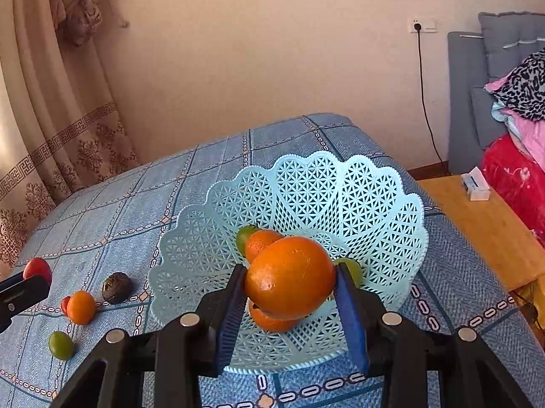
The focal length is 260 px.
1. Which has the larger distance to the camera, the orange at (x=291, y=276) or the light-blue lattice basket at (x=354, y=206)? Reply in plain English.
In terms of distance to the camera, between the orange at (x=291, y=276) and the light-blue lattice basket at (x=354, y=206) the larger belongs to the light-blue lattice basket.
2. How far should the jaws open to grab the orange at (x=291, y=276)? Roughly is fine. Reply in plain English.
The orange at (x=291, y=276) measures 4 cm across.
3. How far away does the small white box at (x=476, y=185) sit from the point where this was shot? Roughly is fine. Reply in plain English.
Looking through the camera, the small white box at (x=476, y=185) is about 83 cm away.
